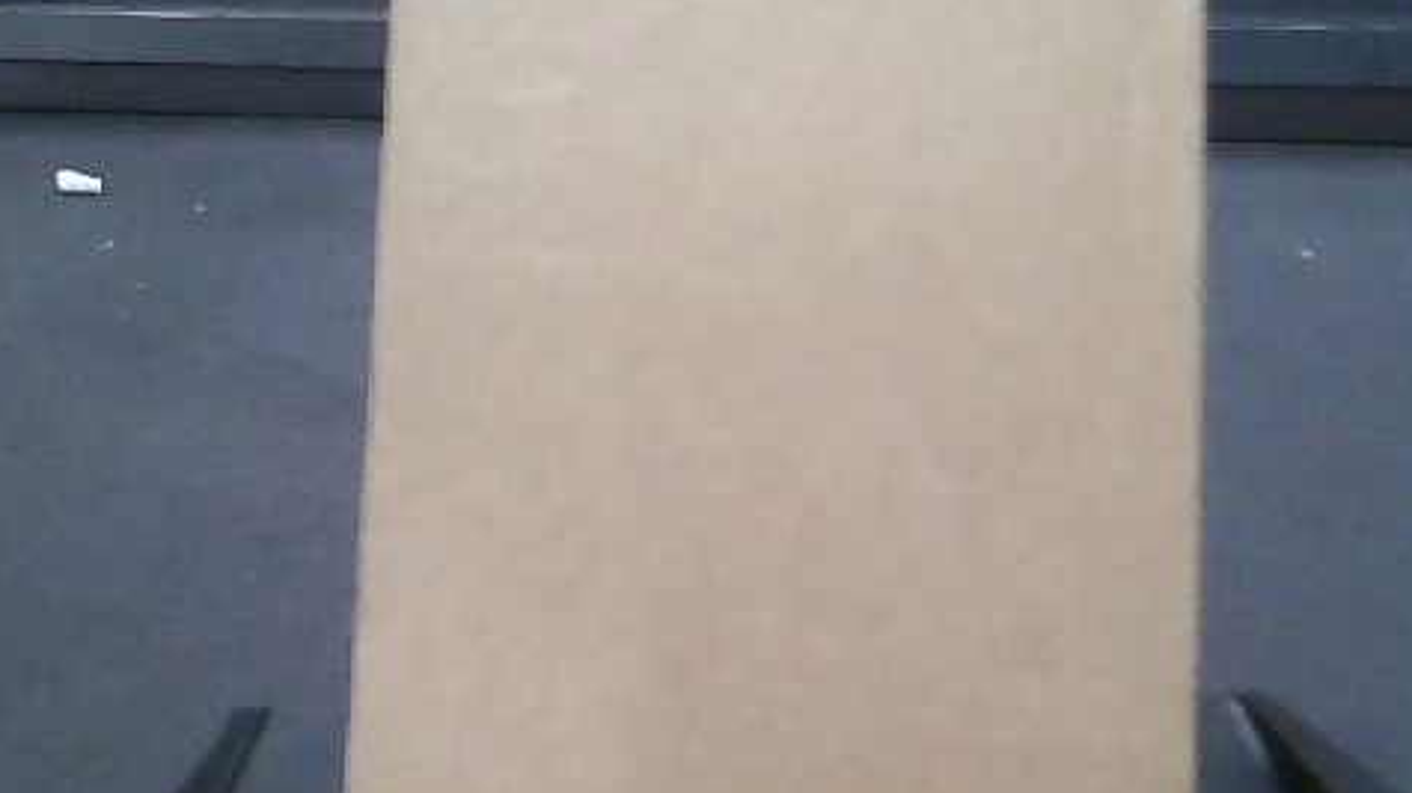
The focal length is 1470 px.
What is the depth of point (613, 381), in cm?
8.3
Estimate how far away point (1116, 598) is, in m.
0.082
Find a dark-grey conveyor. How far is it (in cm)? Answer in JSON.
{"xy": [49, 449], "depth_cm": 73.7}
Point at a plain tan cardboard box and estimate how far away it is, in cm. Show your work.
Position in the image: (774, 473)
Edge pixels: (370, 439), (1200, 451)
Span in the image = √((1200 - 370)² + (451 - 439)²) = 830 px
Actual span ≈ 4.7 cm
Distance from the camera = focal length × actual span / span in the image = 1470 × 4.7 / 830 = 8.3 cm
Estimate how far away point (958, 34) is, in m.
0.082
